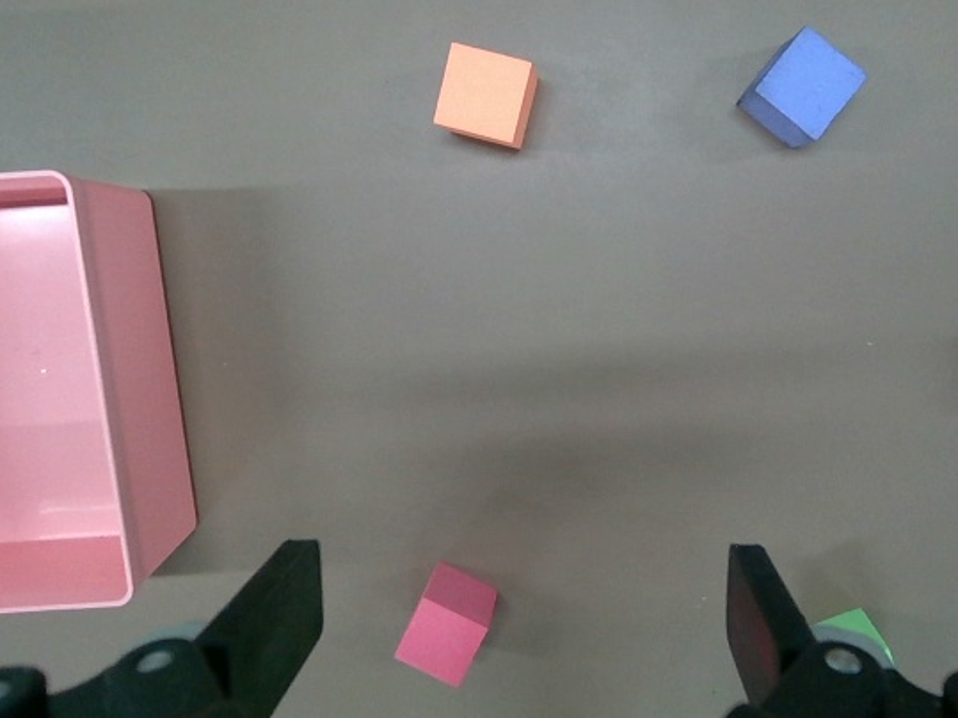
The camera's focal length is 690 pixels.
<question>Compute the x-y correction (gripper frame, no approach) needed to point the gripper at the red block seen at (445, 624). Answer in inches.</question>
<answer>Left: 3.6in, down: 9.2in.</answer>
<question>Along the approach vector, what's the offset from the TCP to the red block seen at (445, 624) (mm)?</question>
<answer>368mm.</answer>
